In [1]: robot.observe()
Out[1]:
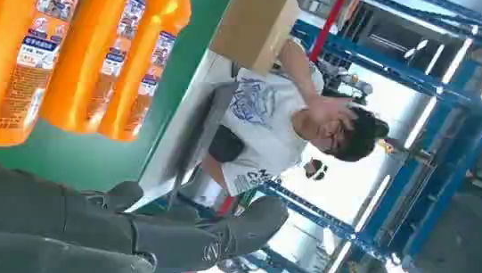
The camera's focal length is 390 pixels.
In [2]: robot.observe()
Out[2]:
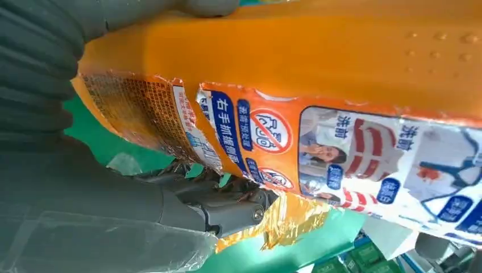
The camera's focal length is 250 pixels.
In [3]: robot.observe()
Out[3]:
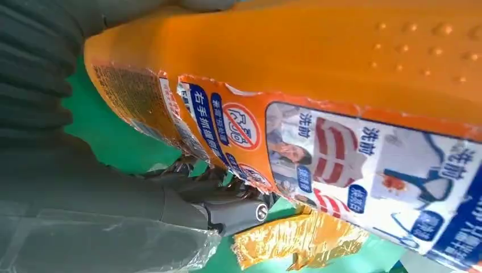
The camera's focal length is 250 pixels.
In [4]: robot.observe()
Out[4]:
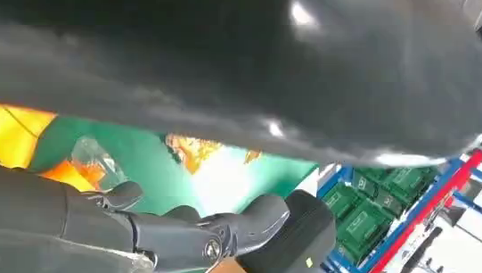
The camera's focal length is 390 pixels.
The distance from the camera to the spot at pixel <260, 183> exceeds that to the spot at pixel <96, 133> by 37 cm.
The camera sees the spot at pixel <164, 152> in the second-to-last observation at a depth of 23 cm.
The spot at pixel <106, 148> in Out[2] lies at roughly 24 cm from the camera.
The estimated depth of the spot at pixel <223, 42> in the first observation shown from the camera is 94 cm.
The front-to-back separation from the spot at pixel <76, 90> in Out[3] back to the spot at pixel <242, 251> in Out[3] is 22 cm.
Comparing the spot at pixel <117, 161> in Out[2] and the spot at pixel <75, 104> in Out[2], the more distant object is the spot at pixel <117, 161> in Out[2].
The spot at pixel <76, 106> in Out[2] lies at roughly 21 cm from the camera.
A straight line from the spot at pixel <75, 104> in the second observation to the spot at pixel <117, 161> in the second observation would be 7 cm long.
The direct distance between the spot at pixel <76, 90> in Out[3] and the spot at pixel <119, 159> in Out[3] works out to 7 cm.
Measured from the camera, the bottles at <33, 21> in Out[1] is 31 cm away.
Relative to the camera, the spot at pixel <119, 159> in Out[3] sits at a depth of 22 cm.
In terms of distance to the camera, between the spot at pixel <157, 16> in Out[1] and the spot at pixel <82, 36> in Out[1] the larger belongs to the spot at pixel <157, 16> in Out[1].
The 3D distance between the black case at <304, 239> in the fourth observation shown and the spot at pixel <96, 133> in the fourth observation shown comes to 59 cm.
